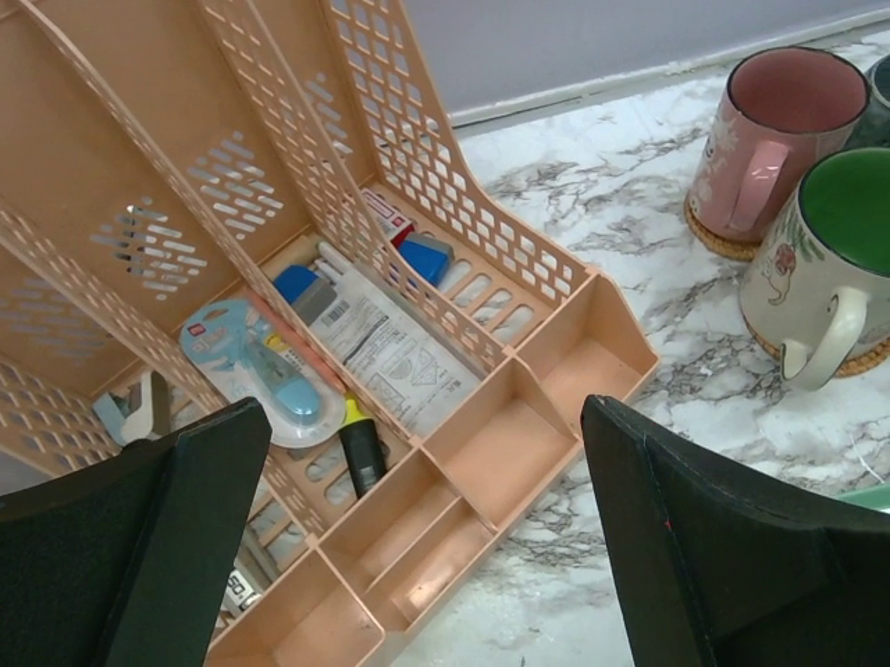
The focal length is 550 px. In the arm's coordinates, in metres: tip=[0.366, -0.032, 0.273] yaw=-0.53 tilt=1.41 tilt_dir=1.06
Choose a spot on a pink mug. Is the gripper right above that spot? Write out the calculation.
Pink mug: pixel (793, 104)
Going straight down, the gripper lands at: (484, 547)
Offset right in the image ≈ 0.239 m
Offset up in the image ≈ 0.282 m
Image right, in the arm's axes = (cos(yaw), sin(yaw)) = (cos(-0.53), sin(-0.53)) = (0.863, -0.506)
Image up, in the arm's axes = (-sin(yaw), cos(yaw)) = (0.506, 0.863)
Move = offset right × image right + offset up × image up = 0.239 × (0.863, -0.506) + 0.282 × (0.506, 0.863) = (0.349, 0.122) m
Target = tip + move = (0.366, -0.032) + (0.349, 0.122) = (0.715, 0.090) m
Distance to move = √(0.349² + 0.122²) = 0.370 m
Lined up (within 0.02 m)? 0.370 ≥ 0.02, so no
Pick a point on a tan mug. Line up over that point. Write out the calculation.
Tan mug: pixel (816, 278)
Going straight down, the gripper lands at: (484, 547)
Offset right in the image ≈ 0.212 m
Offset up in the image ≈ 0.138 m
Image right, in the arm's axes = (cos(yaw), sin(yaw)) = (cos(-0.53), sin(-0.53)) = (0.863, -0.506)
Image up, in the arm's axes = (-sin(yaw), cos(yaw)) = (0.506, 0.863)
Move = offset right × image right + offset up × image up = 0.212 × (0.863, -0.506) + 0.138 × (0.506, 0.863) = (0.253, 0.012) m
Target = tip + move = (0.366, -0.032) + (0.253, 0.012) = (0.619, -0.020) m
Distance to move = √(0.253² + 0.012²) = 0.253 m
Lined up to begin with (within 0.02 m)? 0.253 ≥ 0.02, so no
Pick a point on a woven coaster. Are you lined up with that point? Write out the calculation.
Woven coaster: pixel (740, 250)
Going straight down, the gripper lands at: (484, 547)
Offset right in the image ≈ 0.218 m
Offset up in the image ≈ 0.229 m
Image right, in the arm's axes = (cos(yaw), sin(yaw)) = (cos(-0.53), sin(-0.53)) = (0.863, -0.506)
Image up, in the arm's axes = (-sin(yaw), cos(yaw)) = (0.506, 0.863)
Move = offset right × image right + offset up × image up = 0.218 × (0.863, -0.506) + 0.229 × (0.506, 0.863) = (0.304, 0.087) m
Target = tip + move = (0.366, -0.032) + (0.304, 0.087) = (0.670, 0.055) m
Distance to move = √(0.304² + 0.087²) = 0.316 m
Lined up (within 0.02 m)? 0.316 ≥ 0.02, so no
